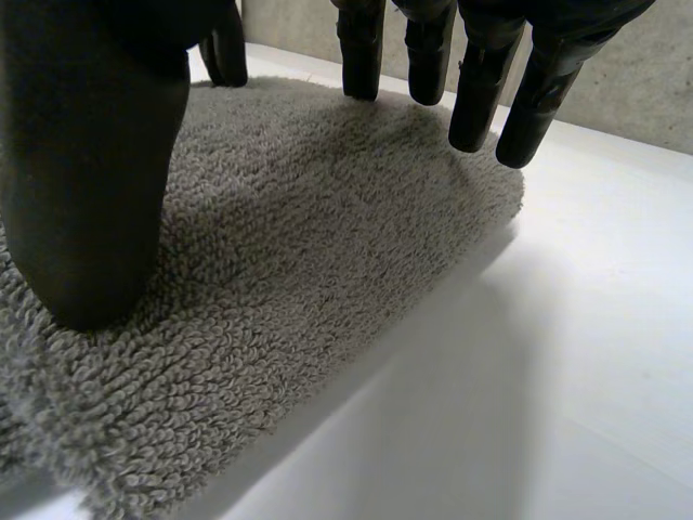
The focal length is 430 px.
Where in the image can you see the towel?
(314,237)

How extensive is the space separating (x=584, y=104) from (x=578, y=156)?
7.13 inches

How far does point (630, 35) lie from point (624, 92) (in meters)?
0.065

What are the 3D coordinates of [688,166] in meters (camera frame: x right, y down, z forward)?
(0.378, -0.099, 0.462)

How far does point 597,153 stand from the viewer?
0.458m

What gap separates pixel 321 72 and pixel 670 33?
45.1cm

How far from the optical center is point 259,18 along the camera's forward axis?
0.854m

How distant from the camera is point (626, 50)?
0.517 metres

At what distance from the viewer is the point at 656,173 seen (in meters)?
0.420

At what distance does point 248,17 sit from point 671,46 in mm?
732

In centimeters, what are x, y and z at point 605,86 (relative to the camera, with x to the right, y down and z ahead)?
(33.8, -21.8, 54.2)

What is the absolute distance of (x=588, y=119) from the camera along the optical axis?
56.6cm

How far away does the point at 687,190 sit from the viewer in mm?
384

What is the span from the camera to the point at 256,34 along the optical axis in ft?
2.864

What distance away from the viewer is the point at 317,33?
78.1 centimetres
